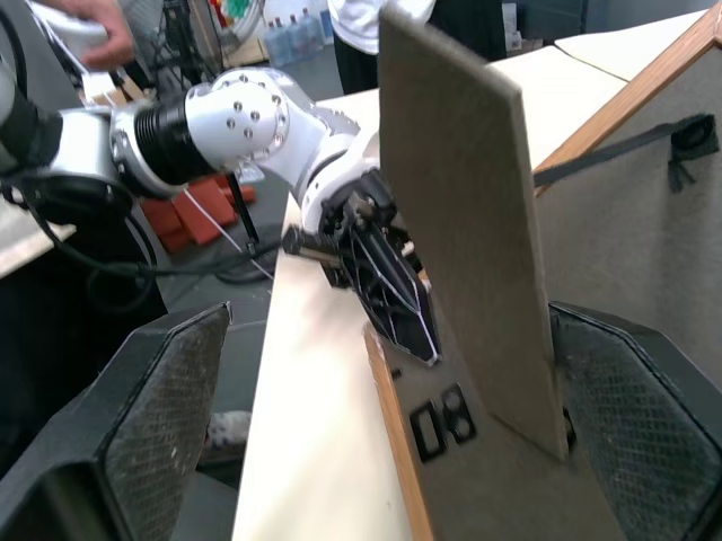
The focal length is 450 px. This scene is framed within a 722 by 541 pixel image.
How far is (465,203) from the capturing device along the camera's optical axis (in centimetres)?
8.7

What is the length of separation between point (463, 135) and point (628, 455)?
58 millimetres

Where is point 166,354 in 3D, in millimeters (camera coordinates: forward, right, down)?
(70, -30, 13)

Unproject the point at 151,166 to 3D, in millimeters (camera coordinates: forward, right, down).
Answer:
(288, -132, -68)

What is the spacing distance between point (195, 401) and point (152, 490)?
1.8 cm

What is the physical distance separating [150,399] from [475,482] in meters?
0.110

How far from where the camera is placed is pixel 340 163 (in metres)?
0.238

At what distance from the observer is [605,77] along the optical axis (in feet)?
1.719

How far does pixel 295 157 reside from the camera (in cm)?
27.9

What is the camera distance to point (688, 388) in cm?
6.2

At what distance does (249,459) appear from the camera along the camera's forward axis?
0.768 feet

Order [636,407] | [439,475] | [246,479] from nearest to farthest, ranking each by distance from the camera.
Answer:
1. [636,407]
2. [439,475]
3. [246,479]

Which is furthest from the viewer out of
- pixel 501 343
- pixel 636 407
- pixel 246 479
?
pixel 246 479

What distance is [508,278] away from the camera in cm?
9.0

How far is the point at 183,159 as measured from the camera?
28.6 cm

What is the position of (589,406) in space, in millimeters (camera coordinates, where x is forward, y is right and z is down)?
(81, 43, 25)

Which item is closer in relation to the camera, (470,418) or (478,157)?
(478,157)

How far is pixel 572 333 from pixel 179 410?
0.072 m

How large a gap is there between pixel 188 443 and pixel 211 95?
0.248 metres

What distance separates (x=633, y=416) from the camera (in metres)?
0.068

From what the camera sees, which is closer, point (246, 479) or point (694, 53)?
point (694, 53)

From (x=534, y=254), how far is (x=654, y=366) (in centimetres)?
2.6

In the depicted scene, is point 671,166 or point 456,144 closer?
point 456,144
